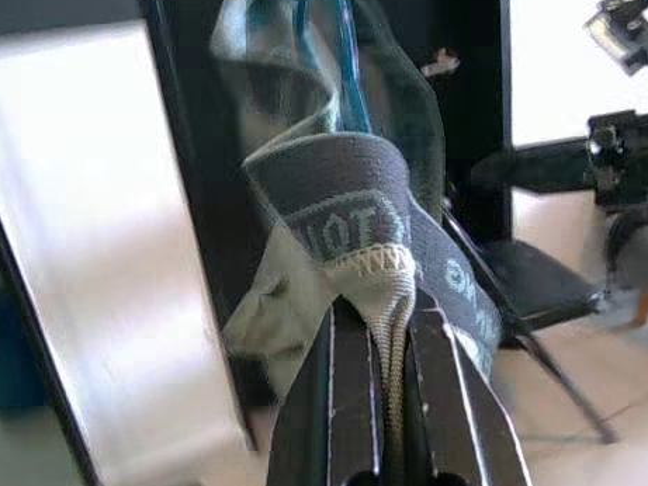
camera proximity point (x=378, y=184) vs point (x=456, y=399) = point (x=456, y=399)
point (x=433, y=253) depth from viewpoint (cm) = 12
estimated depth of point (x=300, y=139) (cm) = 11
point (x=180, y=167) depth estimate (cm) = 108
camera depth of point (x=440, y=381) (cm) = 8
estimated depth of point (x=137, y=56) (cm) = 100
